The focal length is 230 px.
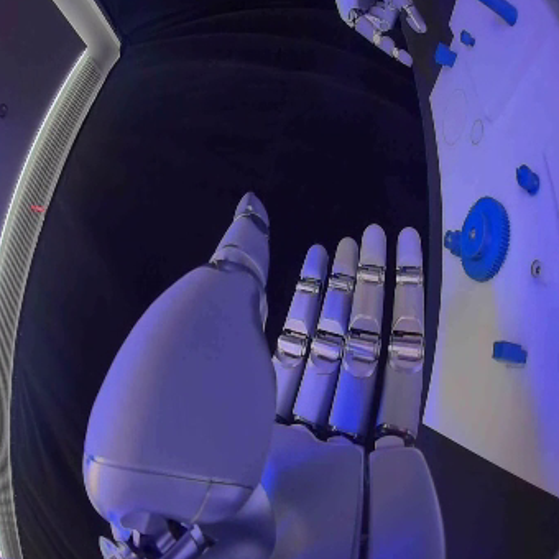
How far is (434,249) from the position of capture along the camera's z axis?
0.791 feet

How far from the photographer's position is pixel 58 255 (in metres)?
0.63

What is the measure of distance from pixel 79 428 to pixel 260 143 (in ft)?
3.10

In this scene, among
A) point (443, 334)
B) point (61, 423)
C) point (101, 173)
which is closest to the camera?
point (443, 334)

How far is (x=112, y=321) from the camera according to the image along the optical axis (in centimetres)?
55.6

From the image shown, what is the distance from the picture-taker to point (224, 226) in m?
0.58

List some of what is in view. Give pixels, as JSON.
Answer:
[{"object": "board", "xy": [556, 309]}]

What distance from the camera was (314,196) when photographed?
573 mm

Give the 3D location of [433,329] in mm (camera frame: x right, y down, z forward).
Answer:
(173, 42, 221)

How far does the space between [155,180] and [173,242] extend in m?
0.21

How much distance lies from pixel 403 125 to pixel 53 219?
1.42m

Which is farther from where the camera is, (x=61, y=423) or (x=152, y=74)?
(x=152, y=74)

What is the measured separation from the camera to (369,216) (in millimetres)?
553

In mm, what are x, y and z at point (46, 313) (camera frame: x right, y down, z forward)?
(-920, 99, 585)

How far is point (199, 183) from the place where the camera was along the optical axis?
611 millimetres

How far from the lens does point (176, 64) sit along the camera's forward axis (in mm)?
752

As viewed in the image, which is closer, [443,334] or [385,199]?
[443,334]

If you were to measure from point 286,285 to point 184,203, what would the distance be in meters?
0.35
